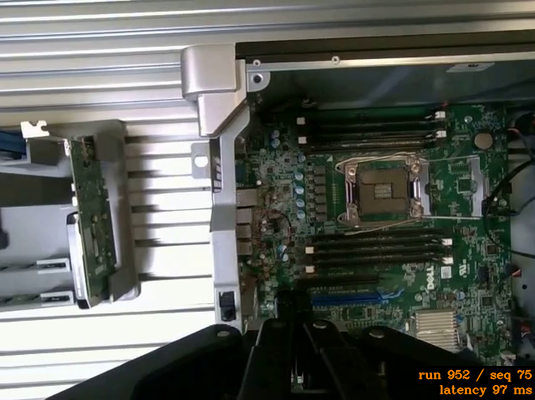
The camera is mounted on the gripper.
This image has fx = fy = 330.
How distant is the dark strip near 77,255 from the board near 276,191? 20.2 centimeters
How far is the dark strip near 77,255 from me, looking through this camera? 29.7 centimeters
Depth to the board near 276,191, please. 36.0 centimeters
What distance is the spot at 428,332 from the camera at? 36.0 centimeters
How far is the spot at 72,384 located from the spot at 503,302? 50.4 centimeters
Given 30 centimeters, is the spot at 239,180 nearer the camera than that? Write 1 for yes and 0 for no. 0
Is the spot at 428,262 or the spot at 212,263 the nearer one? The spot at 212,263
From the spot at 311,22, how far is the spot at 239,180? 19.5 centimeters
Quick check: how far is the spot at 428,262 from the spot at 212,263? 26.2 centimeters
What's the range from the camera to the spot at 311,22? 36.3 centimeters
